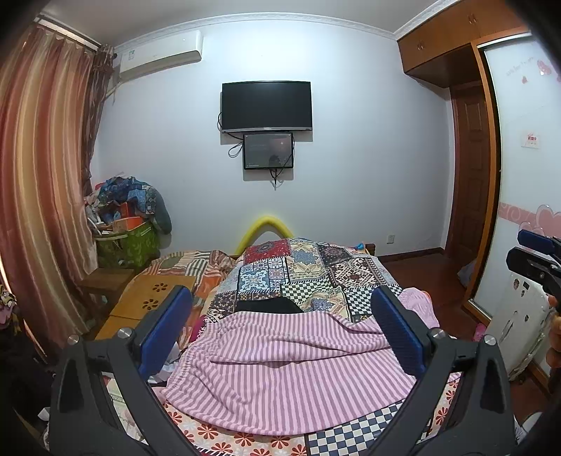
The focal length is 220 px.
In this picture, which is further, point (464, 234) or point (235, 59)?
point (464, 234)

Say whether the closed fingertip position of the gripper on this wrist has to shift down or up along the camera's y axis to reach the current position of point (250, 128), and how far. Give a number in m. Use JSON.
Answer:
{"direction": "up", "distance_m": 0.800}

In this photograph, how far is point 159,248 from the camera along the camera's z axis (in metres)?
1.757

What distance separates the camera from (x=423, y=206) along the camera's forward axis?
6.451ft

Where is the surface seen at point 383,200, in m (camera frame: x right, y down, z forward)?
(0.984, -0.248, 1.902)

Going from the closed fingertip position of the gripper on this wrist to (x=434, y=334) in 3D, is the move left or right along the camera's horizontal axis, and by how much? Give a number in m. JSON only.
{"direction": "right", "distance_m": 0.064}

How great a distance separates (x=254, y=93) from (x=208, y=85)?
442 mm

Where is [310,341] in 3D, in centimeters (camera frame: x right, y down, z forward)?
(7.3, 28.7, 47.9)

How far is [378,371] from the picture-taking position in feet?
1.228

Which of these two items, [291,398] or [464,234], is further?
[464,234]

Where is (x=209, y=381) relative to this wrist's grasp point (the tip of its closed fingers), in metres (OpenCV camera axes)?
(-0.153, 0.295, 0.224)

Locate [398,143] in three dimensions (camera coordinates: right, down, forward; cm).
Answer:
(113.3, -80.7, 175.6)

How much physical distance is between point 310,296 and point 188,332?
1.586ft

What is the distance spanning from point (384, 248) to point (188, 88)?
242.6cm

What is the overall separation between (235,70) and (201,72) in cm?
30.9

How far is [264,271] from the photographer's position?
36.86 inches

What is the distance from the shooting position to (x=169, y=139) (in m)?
1.571

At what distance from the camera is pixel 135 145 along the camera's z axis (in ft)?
5.065

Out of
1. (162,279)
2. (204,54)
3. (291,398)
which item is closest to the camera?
(291,398)

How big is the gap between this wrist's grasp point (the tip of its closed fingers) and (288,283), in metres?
0.771

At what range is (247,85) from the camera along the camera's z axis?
144.4cm

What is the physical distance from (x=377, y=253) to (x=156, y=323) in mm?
2252

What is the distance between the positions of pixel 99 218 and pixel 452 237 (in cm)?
354.3

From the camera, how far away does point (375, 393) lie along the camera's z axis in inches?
12.51

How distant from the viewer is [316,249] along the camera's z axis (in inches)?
43.20

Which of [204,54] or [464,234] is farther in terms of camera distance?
[464,234]

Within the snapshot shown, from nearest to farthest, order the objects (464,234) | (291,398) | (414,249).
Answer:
(291,398) < (464,234) < (414,249)
